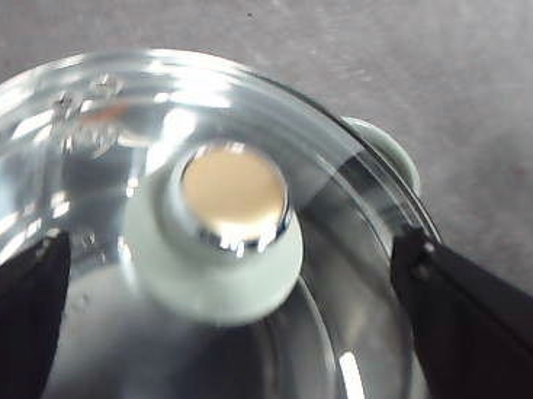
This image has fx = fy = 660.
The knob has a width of 6.1 cm.
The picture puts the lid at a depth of 24.8 cm.
